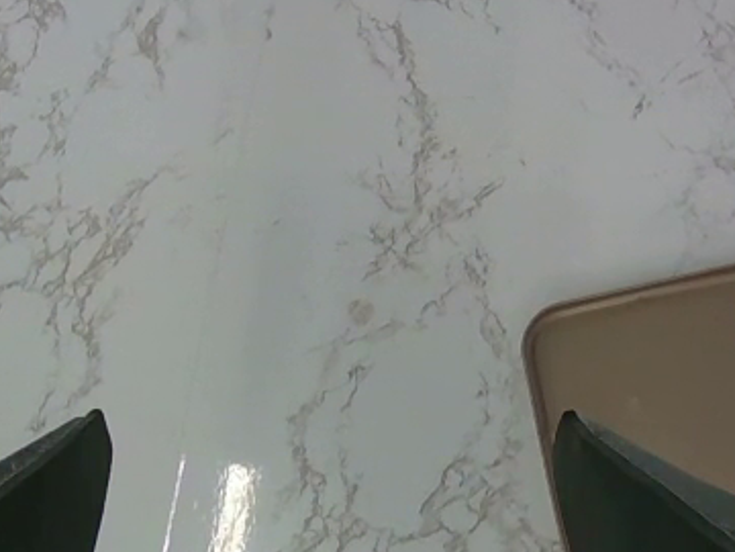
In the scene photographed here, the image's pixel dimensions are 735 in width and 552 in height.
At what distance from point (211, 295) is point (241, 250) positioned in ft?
0.094

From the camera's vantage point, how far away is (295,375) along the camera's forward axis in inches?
15.61

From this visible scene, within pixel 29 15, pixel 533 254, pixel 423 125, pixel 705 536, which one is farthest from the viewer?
pixel 29 15

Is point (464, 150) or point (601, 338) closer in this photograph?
point (601, 338)

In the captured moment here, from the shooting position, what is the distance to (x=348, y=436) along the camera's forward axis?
0.383 meters

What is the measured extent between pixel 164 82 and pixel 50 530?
1.248 feet

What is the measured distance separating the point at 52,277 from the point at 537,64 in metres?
0.285

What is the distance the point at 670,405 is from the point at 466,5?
0.236 m

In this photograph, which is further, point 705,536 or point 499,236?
point 499,236

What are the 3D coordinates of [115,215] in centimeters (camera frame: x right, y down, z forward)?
(-14.0, -3.3, 44.0)

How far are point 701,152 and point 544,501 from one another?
18.6 centimetres

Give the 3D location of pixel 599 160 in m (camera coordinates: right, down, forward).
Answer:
(0.115, -0.057, 0.405)

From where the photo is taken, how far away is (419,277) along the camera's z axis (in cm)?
40.2

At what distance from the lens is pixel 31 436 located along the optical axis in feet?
1.344

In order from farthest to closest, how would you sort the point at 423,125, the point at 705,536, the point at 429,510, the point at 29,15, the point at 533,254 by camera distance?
the point at 29,15 → the point at 423,125 → the point at 533,254 → the point at 429,510 → the point at 705,536

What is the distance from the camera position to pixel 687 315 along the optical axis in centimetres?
37.2

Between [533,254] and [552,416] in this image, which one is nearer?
[552,416]

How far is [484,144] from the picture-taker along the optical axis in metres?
0.417

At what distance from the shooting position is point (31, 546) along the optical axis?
0.360 ft

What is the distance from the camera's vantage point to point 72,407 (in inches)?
16.18

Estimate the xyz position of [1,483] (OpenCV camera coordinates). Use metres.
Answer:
(-0.050, 0.028, 0.106)

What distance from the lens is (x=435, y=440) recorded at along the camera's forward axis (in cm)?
37.6

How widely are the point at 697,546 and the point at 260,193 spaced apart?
0.360m
